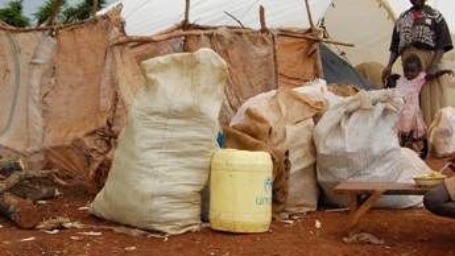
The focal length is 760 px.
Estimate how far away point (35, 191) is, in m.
5.09
